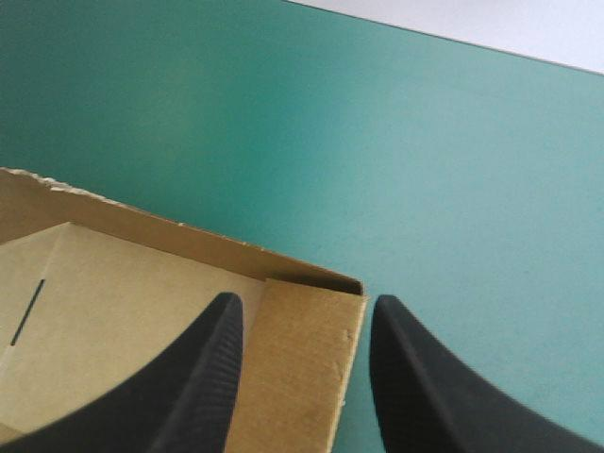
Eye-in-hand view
the box at pixel (118, 277) left or right of hand = left
